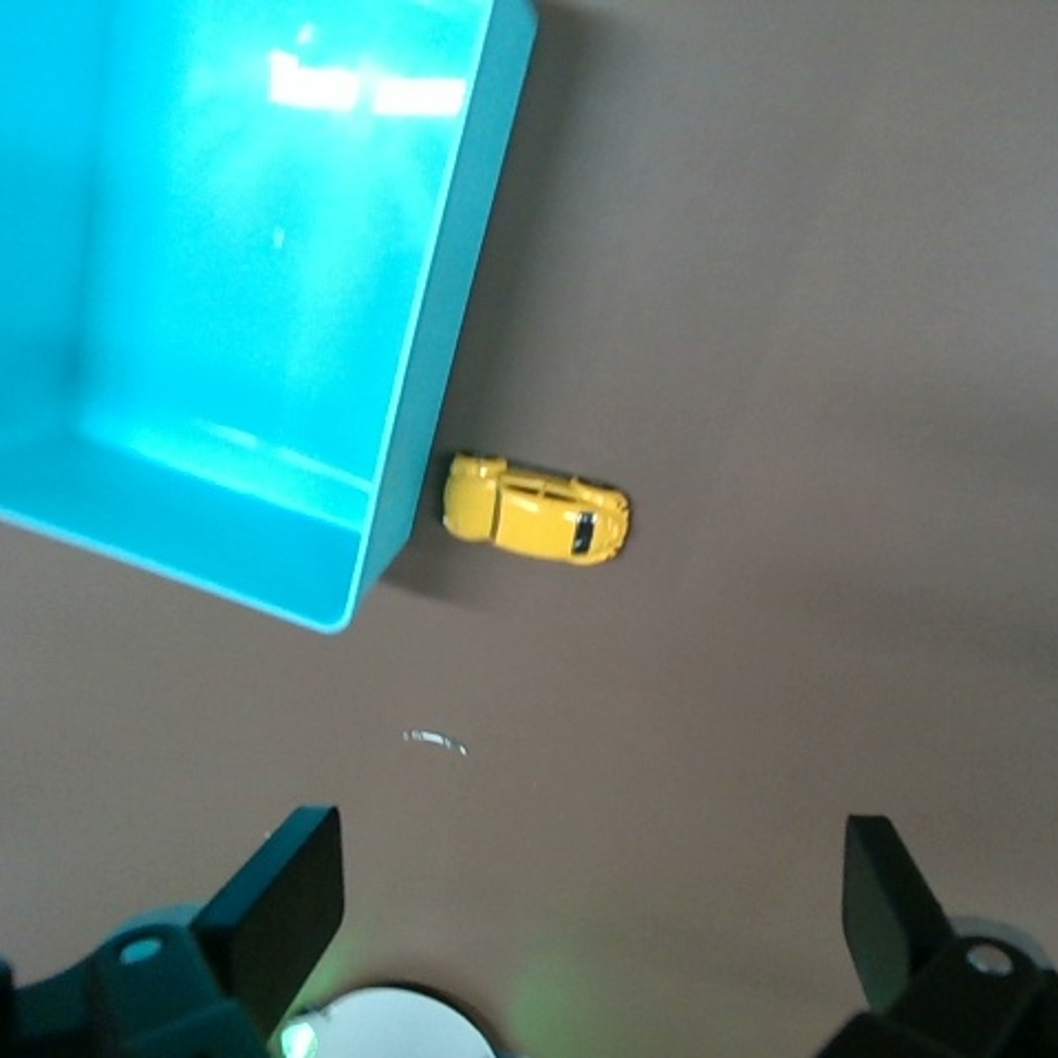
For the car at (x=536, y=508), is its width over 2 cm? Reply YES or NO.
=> YES
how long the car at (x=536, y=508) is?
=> ~10.8 cm
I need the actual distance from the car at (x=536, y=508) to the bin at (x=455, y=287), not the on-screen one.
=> ~12.3 cm
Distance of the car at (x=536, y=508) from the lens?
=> ~47.2 cm
